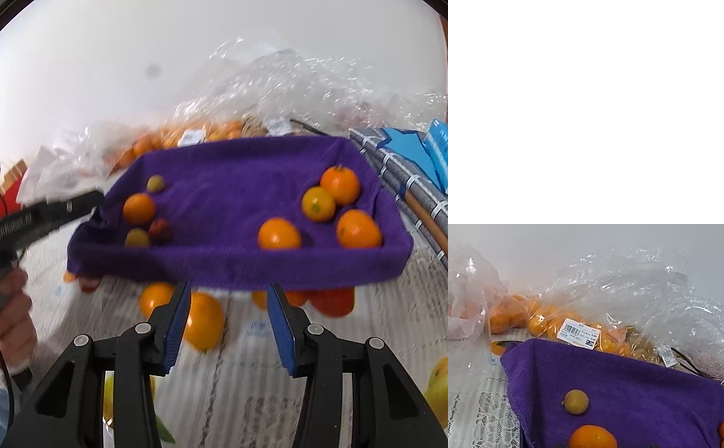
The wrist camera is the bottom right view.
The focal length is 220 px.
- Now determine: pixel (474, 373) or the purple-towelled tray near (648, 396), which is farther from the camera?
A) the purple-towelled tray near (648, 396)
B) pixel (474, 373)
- A)
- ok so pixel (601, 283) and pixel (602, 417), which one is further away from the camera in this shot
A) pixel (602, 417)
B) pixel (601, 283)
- B)
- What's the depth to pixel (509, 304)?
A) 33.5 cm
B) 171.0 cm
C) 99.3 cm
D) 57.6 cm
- A)
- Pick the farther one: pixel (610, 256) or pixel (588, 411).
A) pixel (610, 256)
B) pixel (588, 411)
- A)
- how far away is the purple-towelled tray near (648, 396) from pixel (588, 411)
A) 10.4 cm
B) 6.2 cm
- A)
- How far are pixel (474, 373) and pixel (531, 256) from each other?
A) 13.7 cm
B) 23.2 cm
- B)
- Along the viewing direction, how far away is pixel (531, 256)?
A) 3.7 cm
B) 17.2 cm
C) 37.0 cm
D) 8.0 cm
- C)
